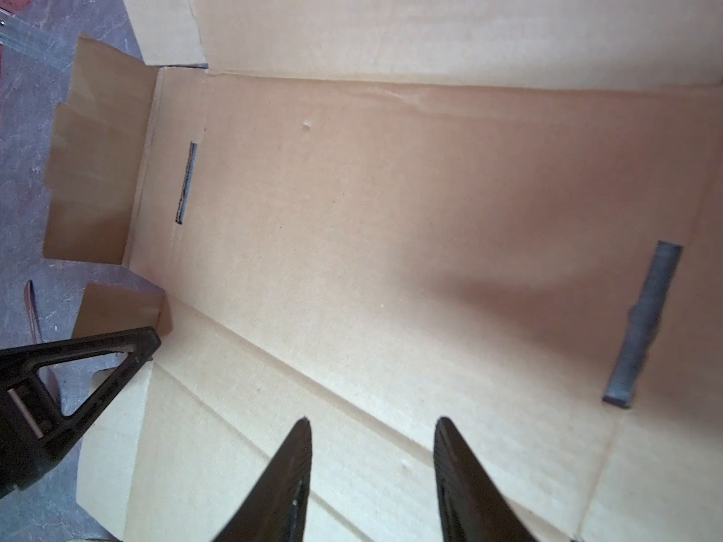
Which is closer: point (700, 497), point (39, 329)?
Point (700, 497).
